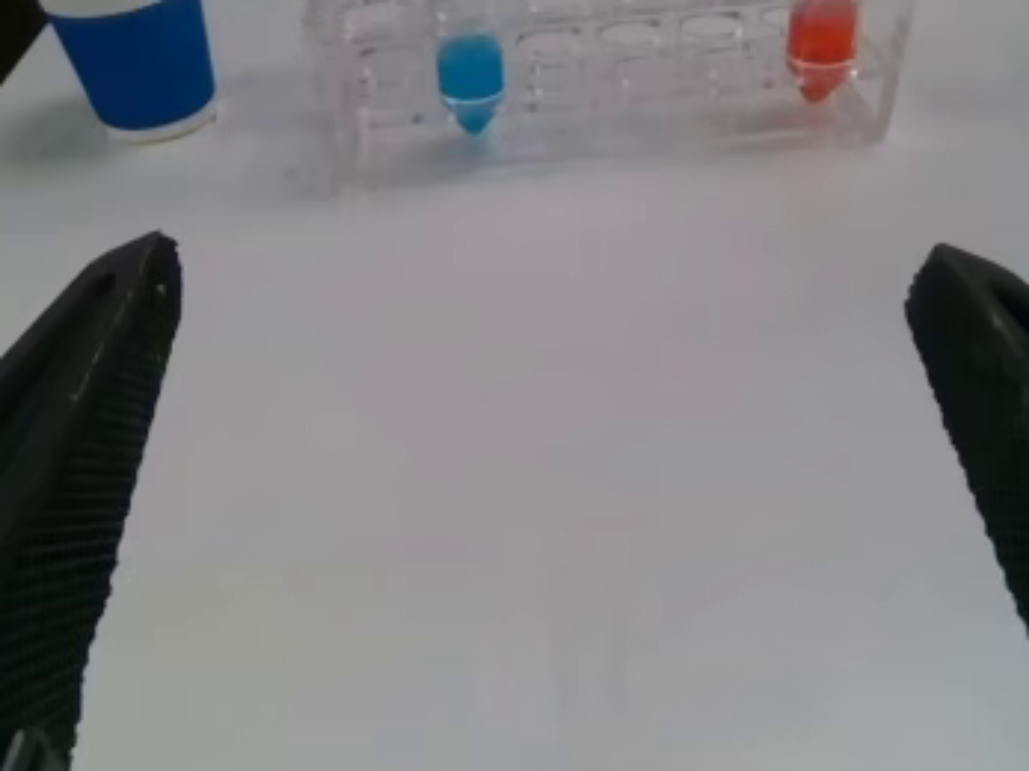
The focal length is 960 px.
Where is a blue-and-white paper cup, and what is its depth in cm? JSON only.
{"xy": [146, 87], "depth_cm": 44.3}
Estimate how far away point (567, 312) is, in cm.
34.1
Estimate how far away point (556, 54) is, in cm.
39.3
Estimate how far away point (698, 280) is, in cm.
34.8
